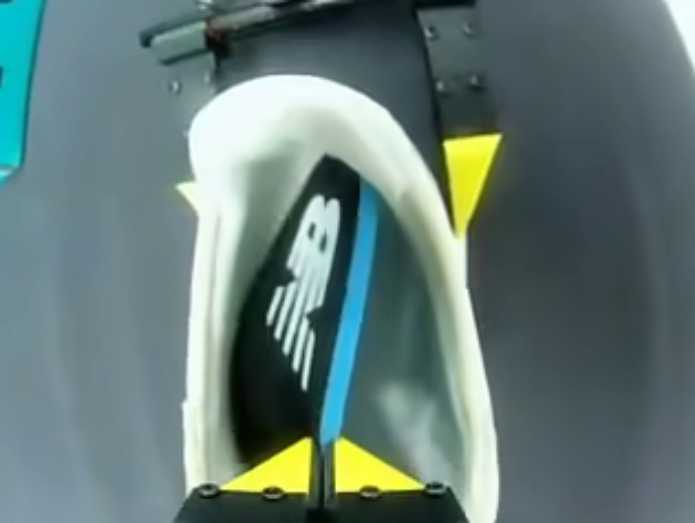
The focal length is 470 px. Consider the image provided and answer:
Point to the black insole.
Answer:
(294, 307)

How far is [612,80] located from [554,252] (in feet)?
0.306

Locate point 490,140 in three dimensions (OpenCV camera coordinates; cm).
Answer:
(5.0, -4.2, 15.2)

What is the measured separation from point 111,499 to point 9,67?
27.2 cm

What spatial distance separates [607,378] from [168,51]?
0.233m

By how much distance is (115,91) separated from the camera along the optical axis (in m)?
0.228

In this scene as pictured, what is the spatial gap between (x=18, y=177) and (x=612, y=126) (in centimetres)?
33.5

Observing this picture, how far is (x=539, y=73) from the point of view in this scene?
7.70 inches

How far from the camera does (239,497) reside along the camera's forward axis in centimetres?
8.6

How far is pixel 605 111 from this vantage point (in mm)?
190

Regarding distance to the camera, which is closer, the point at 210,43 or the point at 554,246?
the point at 210,43

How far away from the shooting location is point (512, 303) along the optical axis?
19.2 cm

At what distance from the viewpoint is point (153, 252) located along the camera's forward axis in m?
0.218

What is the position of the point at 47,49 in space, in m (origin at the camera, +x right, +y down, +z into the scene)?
(-0.199, -0.143, 0.241)

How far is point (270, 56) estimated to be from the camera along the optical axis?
6.84 inches

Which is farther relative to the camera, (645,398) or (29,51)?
(29,51)

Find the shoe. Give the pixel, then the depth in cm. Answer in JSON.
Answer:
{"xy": [210, 316], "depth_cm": 12.8}

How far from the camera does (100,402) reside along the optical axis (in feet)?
0.716

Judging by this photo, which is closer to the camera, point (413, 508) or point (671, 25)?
point (413, 508)
